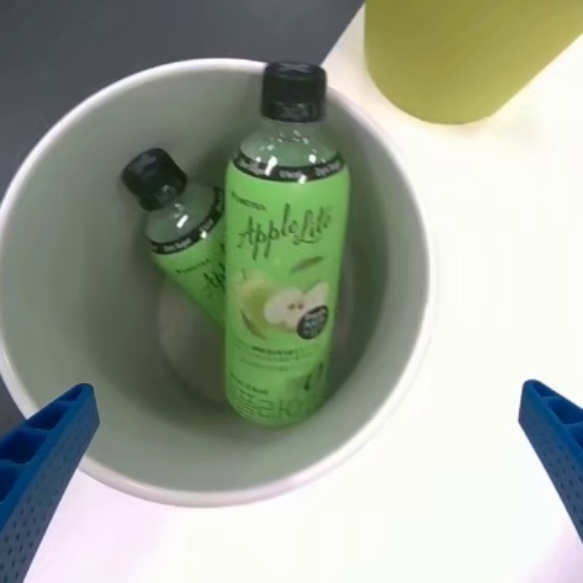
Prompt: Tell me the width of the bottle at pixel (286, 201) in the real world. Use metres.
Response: 0.060 metres

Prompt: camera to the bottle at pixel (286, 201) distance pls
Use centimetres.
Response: 26.8 centimetres

